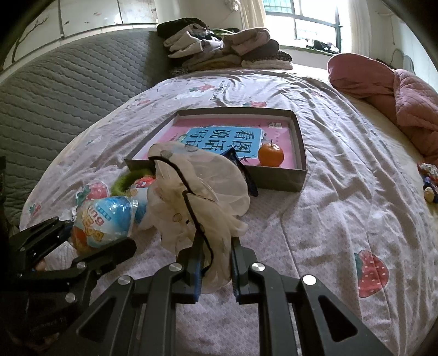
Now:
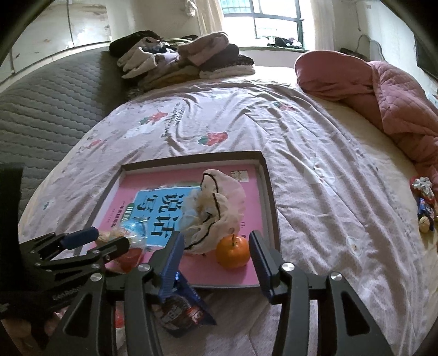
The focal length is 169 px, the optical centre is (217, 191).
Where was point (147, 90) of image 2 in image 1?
[191, 71]
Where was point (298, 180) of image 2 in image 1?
[319, 134]
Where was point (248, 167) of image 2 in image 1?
[281, 121]
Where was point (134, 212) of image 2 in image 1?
[186, 138]
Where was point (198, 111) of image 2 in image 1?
[242, 87]
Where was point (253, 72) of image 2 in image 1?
[291, 68]
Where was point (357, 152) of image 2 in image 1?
[371, 131]
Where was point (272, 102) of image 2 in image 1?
[305, 89]
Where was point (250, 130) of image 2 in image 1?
[285, 103]
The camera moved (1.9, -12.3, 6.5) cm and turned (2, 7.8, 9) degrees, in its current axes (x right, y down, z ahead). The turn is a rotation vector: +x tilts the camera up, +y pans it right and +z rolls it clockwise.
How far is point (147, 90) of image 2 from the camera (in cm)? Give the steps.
In image 1: (191, 71)
Lens distortion: too large to triangulate
Depth by eye ≈ 102.0 cm
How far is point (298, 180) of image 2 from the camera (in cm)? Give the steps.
In image 1: (319, 134)
Lens distortion: too large to triangulate
Depth by eye ≈ 26.3 cm
